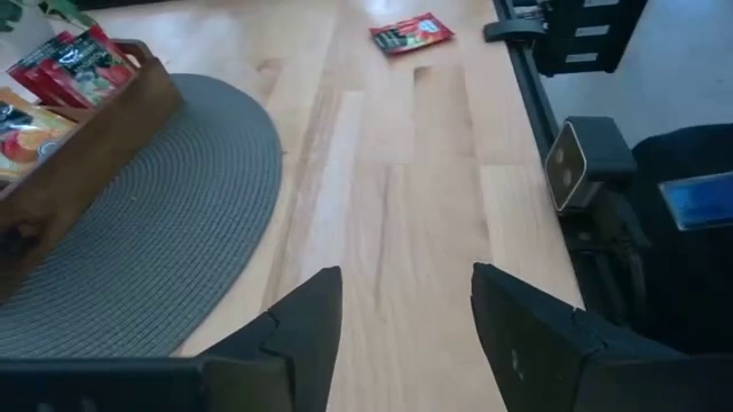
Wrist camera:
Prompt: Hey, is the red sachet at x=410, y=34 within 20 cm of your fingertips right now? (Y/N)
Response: N

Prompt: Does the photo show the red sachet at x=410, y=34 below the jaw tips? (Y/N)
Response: N

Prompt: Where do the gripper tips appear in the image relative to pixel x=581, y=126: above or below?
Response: below

